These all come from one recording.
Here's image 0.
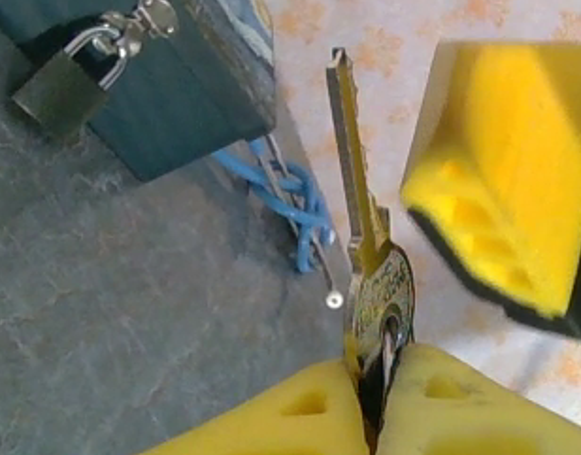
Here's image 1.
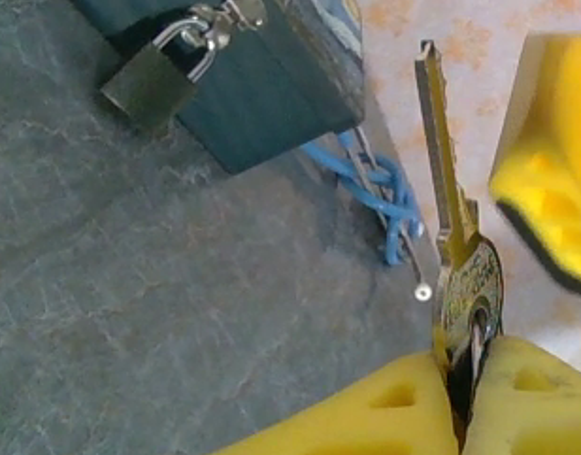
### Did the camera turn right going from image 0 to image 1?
no

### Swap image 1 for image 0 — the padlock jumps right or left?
left

